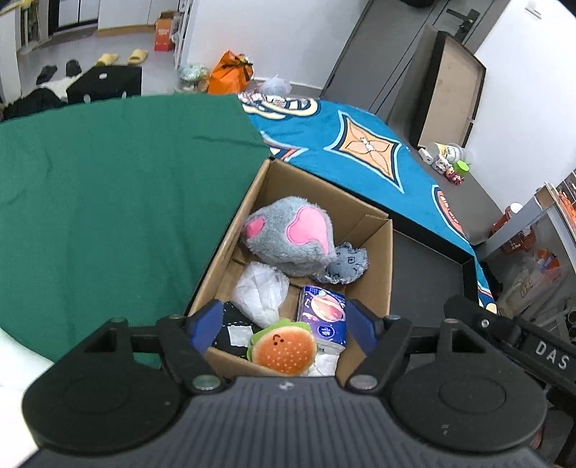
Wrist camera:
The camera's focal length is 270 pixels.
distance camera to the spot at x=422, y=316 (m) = 0.346
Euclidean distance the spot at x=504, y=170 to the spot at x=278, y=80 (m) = 1.156
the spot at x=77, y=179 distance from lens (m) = 0.292
